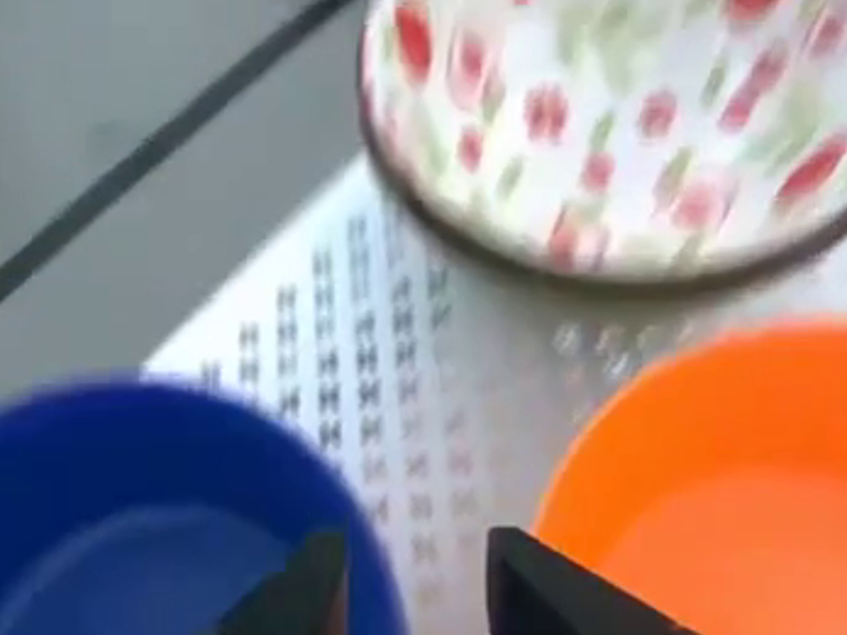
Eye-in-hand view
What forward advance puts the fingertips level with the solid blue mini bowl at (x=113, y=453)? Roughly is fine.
6 cm
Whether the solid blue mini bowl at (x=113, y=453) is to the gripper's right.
no
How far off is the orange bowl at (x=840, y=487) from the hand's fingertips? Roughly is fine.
12 cm
